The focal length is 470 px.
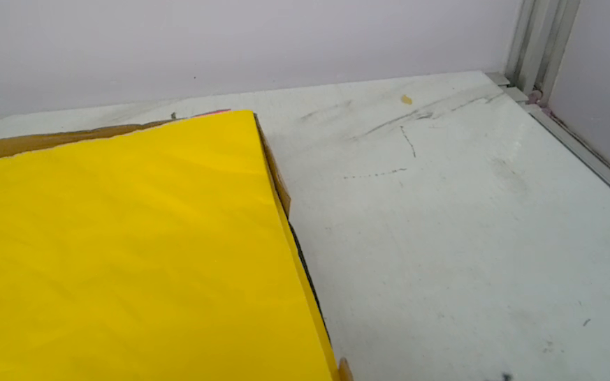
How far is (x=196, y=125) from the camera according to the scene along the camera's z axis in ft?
0.822

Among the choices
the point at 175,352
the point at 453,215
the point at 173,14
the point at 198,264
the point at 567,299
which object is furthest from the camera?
the point at 173,14

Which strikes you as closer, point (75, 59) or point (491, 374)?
point (491, 374)

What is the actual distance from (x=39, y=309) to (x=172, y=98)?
266mm

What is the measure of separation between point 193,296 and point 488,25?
0.381 meters

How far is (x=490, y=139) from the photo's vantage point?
36.2 centimetres

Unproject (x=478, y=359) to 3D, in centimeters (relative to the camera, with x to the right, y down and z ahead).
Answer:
(7.5, 6.9, 22.9)

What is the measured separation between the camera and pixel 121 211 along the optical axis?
209 millimetres

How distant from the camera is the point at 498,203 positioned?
30.9 centimetres

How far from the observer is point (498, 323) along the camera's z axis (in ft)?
0.803

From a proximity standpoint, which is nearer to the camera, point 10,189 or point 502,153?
point 10,189

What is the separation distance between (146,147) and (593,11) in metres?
0.369

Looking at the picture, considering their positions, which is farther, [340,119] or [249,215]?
[340,119]

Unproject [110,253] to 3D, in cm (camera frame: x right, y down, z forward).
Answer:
(-8.2, 2.4, 19.3)

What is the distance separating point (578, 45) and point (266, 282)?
0.367 meters

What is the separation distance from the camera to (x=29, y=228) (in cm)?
19.9

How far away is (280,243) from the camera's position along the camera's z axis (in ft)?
0.671

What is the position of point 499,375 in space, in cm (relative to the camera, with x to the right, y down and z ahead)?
(8.2, 7.3, 22.5)

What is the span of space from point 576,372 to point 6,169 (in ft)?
0.931

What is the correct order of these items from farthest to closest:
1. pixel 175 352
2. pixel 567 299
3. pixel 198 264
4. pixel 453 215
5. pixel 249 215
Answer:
pixel 453 215
pixel 567 299
pixel 249 215
pixel 198 264
pixel 175 352

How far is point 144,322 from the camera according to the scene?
0.171m

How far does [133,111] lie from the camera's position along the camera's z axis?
0.375 meters

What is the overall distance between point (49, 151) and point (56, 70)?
0.178m
